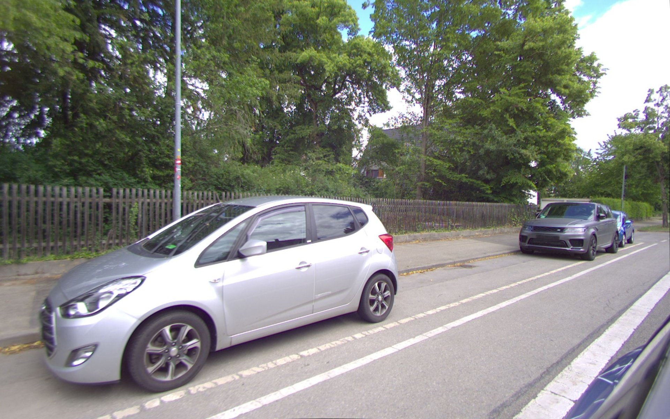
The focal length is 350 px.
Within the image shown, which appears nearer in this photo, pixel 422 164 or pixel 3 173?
pixel 3 173

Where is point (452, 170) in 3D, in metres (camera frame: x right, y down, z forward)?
(6.36, -1.77, 18.11)

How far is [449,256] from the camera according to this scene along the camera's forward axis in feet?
31.3

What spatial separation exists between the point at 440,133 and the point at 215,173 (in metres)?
13.9

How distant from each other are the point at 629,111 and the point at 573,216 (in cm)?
2630

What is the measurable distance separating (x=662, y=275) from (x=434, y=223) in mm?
6561

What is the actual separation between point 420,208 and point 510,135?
807cm

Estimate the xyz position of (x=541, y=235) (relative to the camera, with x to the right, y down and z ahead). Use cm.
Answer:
(651, 90, 1072)

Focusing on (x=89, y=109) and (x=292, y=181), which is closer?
(x=89, y=109)

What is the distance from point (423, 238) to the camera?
1234cm

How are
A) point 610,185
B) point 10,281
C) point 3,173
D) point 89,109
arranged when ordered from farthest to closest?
point 610,185, point 89,109, point 3,173, point 10,281

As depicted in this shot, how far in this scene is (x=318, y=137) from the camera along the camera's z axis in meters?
31.7

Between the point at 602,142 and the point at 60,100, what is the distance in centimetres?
5771

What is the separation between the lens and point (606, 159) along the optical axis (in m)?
45.2

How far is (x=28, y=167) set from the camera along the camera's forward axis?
6119 millimetres

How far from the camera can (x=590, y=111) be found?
19.7 meters

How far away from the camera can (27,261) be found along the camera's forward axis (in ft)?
18.5

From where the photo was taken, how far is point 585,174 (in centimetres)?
4912

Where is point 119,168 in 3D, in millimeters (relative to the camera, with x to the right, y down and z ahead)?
(-4626, -774, 7576)

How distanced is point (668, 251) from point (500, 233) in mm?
5588

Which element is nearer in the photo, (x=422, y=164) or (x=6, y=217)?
(x=6, y=217)

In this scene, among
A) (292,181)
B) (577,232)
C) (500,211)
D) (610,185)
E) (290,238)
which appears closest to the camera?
(290,238)

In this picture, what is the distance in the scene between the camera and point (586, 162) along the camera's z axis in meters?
45.9
